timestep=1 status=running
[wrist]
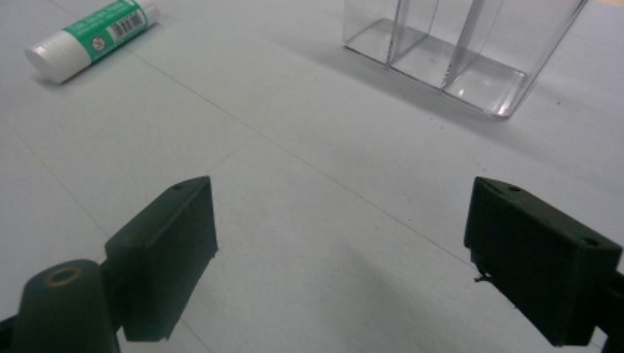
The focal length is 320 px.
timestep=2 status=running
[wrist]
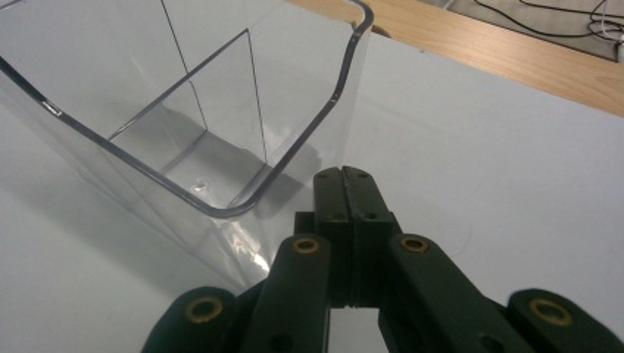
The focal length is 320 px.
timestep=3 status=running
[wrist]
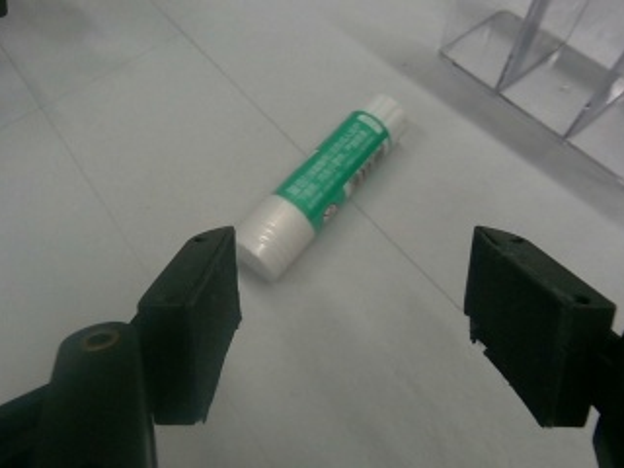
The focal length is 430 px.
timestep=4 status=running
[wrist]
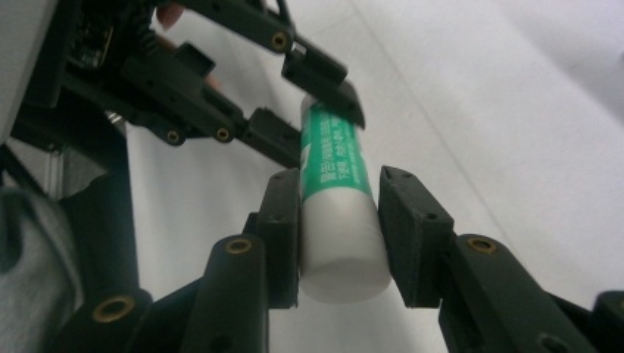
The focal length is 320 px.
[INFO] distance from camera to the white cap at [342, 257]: 7.6cm
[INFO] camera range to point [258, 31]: 11.1cm
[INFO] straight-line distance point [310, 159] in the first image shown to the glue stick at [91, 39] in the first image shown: 17.8cm
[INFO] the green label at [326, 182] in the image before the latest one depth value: 17.1cm
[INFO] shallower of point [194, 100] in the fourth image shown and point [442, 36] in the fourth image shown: point [194, 100] in the fourth image shown
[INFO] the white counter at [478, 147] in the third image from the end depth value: 18.4cm
